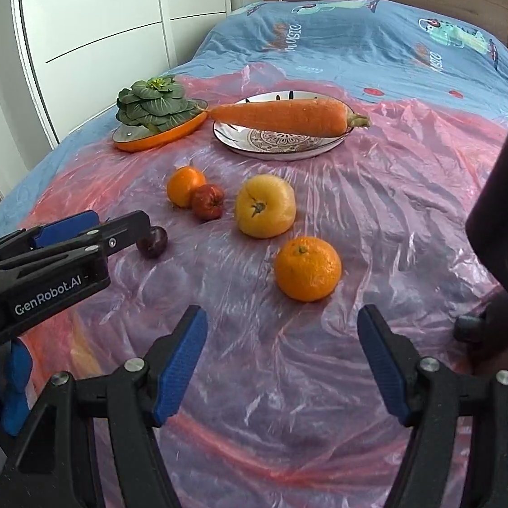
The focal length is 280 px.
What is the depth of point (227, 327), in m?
0.17
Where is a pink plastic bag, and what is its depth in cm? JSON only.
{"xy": [284, 427], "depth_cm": 12.6}
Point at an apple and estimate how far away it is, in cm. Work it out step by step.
Position in the image: (208, 197)
Endpoints: (205, 220), (209, 184)
Size in pixels = √((209 - 205)² + (220 - 184)²) = 36 px
Real size ≈ 3.3 cm
Distance = focal length × real size / size in pixels = 280 × 3.3 / 36 = 25.7 cm
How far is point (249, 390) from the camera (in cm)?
14.2
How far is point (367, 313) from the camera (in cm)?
10.5
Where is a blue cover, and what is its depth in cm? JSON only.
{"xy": [384, 50], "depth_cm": 73.1}
